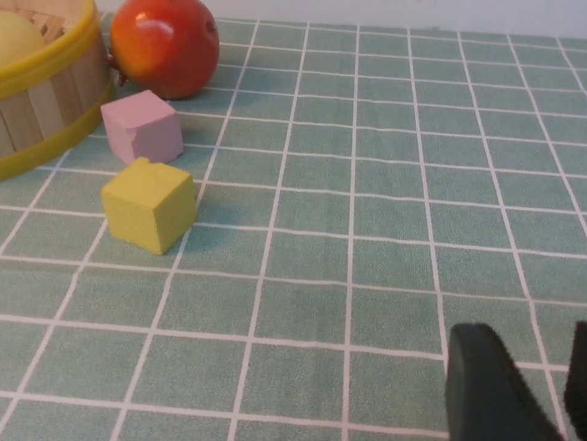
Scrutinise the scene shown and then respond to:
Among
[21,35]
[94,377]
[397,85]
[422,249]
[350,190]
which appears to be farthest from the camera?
[397,85]

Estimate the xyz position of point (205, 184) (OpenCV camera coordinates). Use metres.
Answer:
(-0.057, -0.023, 0.362)

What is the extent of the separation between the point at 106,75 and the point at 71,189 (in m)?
0.104

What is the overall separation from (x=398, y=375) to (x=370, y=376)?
1.3cm

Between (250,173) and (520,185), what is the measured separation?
7.11 inches

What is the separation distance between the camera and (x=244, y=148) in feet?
1.290

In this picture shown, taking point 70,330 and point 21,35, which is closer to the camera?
point 70,330

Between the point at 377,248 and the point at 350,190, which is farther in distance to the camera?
the point at 350,190

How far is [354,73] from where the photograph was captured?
478 millimetres

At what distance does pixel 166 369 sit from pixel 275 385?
5.1 cm

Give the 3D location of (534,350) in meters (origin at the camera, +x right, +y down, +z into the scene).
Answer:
(0.119, 0.064, 0.270)

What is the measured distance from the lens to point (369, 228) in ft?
1.096

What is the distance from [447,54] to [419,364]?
33.7cm

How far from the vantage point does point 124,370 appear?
0.258 m

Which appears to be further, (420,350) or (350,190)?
(350,190)

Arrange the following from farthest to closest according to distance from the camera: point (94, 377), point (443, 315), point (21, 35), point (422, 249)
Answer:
point (21, 35)
point (422, 249)
point (443, 315)
point (94, 377)

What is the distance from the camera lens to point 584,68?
492 mm

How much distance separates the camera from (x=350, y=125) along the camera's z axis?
0.418 meters

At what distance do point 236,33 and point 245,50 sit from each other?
3.3 cm

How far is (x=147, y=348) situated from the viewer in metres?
0.268

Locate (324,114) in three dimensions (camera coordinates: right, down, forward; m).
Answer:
(0.024, -0.081, 0.428)

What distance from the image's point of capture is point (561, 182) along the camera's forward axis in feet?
1.219

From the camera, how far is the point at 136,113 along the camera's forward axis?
1.170ft
